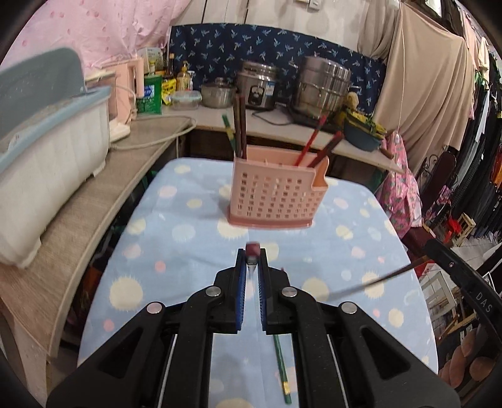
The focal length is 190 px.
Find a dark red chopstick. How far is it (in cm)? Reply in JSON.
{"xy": [339, 135], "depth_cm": 28.2}
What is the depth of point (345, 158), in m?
0.884
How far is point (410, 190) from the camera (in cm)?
87.6
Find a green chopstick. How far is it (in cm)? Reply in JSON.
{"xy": [279, 354], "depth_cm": 20.9}
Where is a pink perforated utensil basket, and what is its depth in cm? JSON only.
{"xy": [274, 193], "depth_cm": 34.2}
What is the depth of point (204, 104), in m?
0.868
